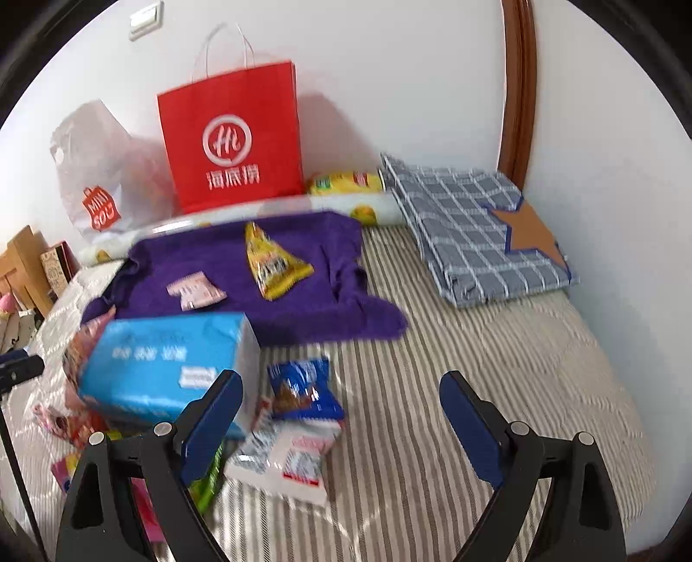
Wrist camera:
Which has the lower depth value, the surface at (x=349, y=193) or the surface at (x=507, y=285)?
The surface at (x=507, y=285)
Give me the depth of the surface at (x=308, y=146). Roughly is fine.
About 18 in
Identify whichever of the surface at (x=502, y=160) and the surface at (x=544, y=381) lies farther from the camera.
The surface at (x=502, y=160)
